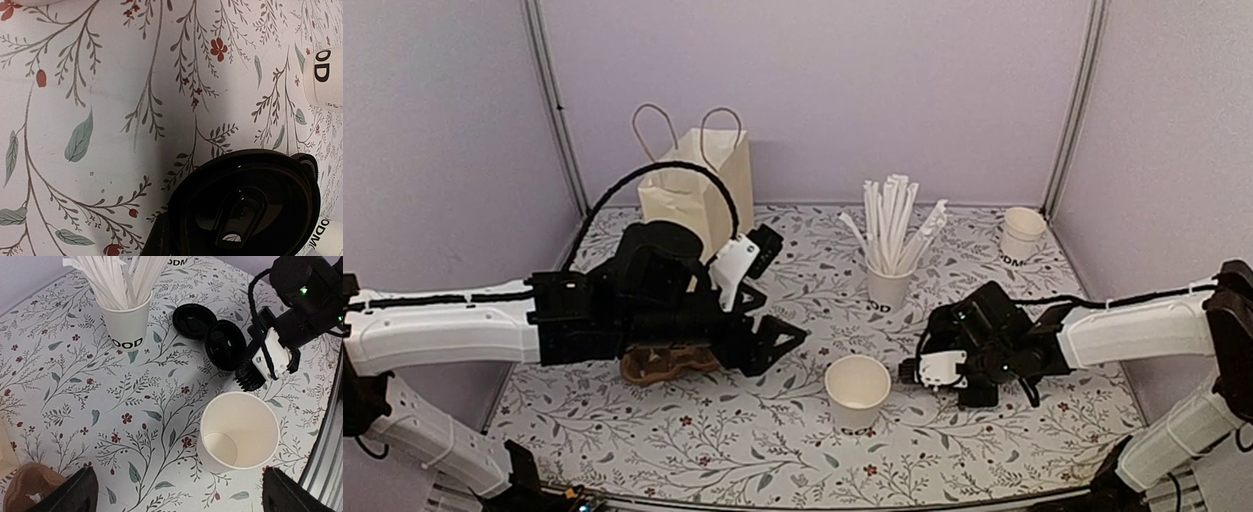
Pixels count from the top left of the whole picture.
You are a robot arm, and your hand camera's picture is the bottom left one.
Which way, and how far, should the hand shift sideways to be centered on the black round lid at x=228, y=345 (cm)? 8.6 cm right.
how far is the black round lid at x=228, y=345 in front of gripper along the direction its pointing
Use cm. Around 31.0 cm.
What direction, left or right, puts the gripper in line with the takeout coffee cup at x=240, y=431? Right.
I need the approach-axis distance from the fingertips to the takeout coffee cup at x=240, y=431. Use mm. Around 167 mm.
